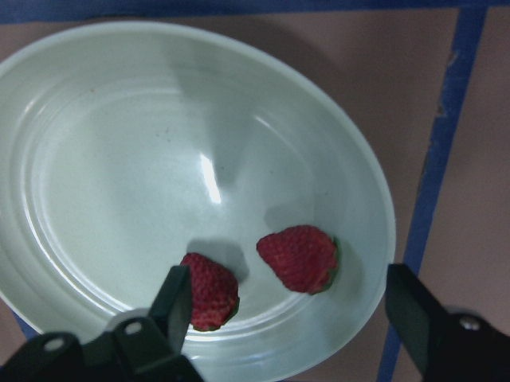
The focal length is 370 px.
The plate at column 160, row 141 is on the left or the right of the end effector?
left
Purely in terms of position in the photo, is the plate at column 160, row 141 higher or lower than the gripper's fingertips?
higher
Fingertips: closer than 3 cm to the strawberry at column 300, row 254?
yes
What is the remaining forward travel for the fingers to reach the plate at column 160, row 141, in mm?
around 9 mm
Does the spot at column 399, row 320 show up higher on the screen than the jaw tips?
no
